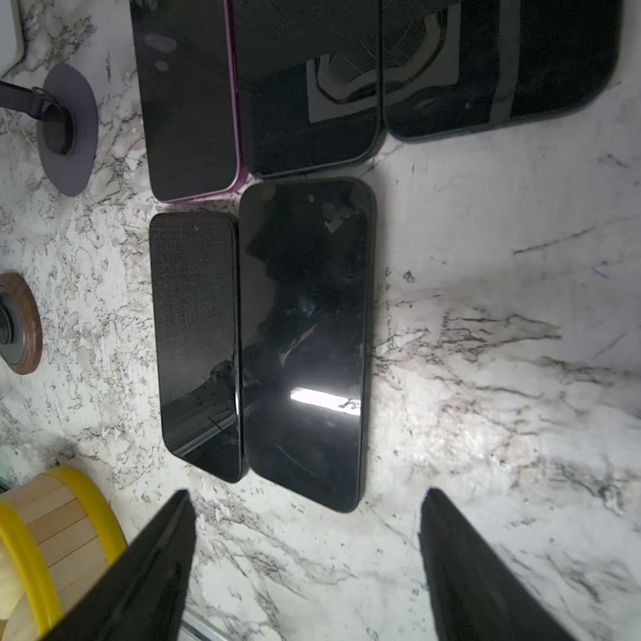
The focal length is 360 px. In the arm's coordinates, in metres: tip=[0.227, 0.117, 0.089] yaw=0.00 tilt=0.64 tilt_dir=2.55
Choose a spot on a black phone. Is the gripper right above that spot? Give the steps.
Black phone: at (306, 223)
Where the gripper would land: (392, 407)
Offset right in the picture ≈ -0.037 m
Offset up in the picture ≈ 0.077 m
Picture right, in the arm's axes = (cos(yaw), sin(yaw)) = (cos(0.00), sin(0.00)) = (1.000, 0.000)
Picture up, in the arm's axes = (-sin(yaw), cos(yaw)) = (0.000, 1.000)
Move = offset right × picture right + offset up × picture up = -0.037 × (1.000, 0.000) + 0.077 × (0.000, 1.000) = (-0.037, 0.077) m
New position = tip + move = (0.227, 0.117) + (-0.037, 0.077) = (0.190, 0.194) m
Length of the move = √((-0.037)² + 0.077²) = 0.085 m
Lined up (within 0.02 m)? 0.085 ≥ 0.02, so no
